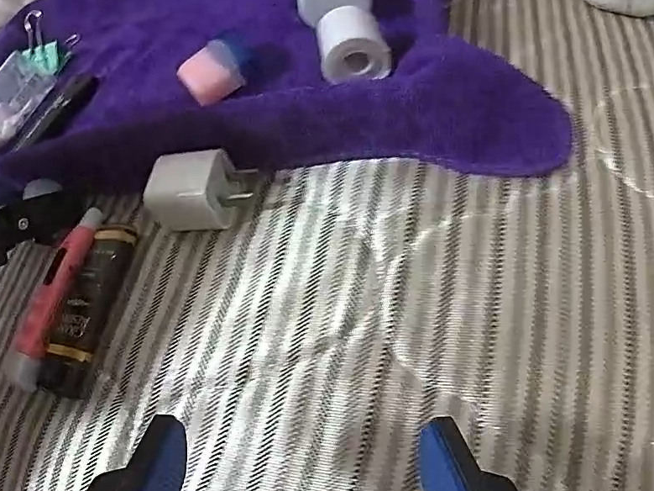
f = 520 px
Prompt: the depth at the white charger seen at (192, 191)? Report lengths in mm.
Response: It's 190mm away.

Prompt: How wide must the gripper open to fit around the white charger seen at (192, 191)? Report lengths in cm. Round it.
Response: Around 3cm across.

